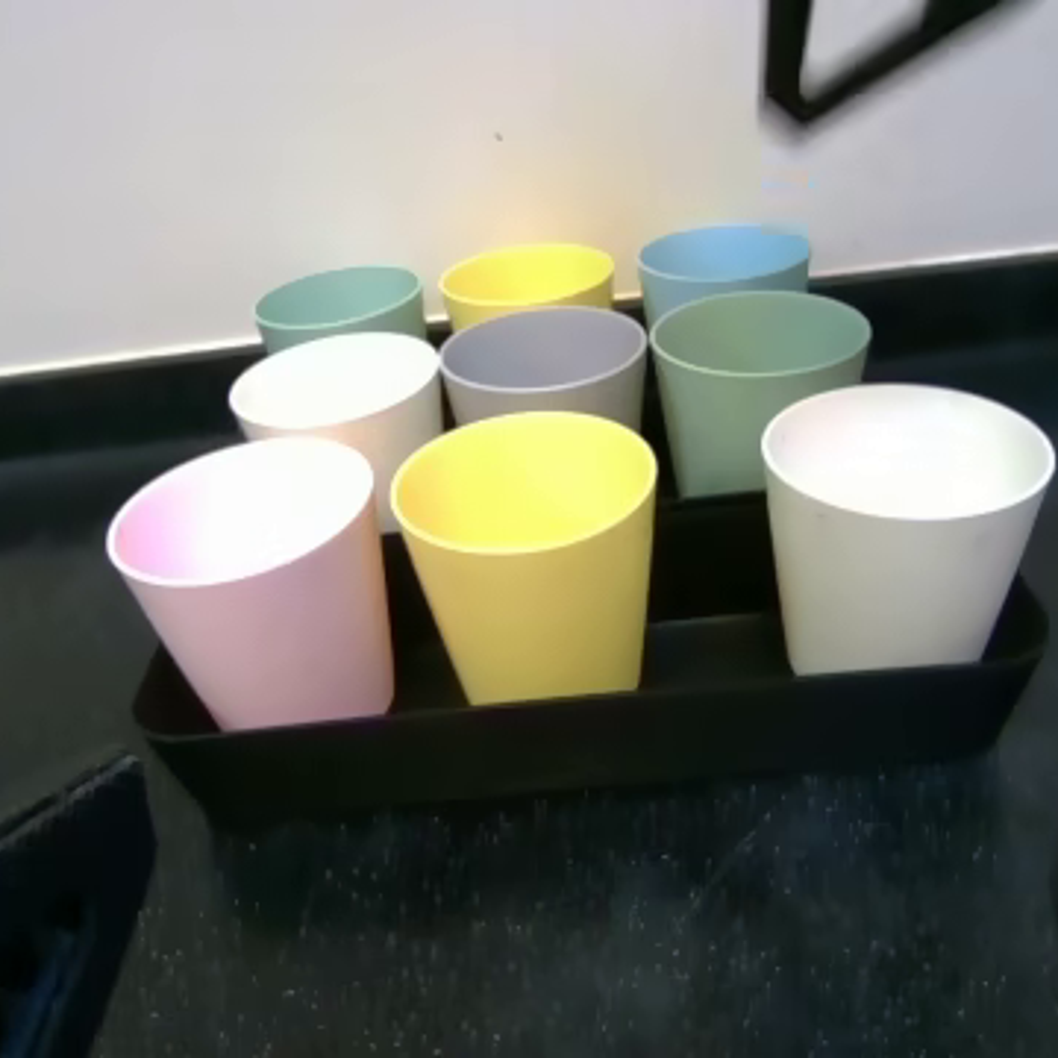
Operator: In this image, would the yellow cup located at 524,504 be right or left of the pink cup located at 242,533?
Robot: Right.
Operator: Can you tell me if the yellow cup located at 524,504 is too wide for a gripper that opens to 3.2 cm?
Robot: Yes.
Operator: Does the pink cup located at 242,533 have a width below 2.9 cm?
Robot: No.
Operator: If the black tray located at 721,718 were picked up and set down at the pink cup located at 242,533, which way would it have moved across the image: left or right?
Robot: Left.
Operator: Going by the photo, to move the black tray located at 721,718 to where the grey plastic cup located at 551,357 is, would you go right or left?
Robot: Left.
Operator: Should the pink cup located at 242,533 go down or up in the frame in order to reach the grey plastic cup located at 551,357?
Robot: Up.
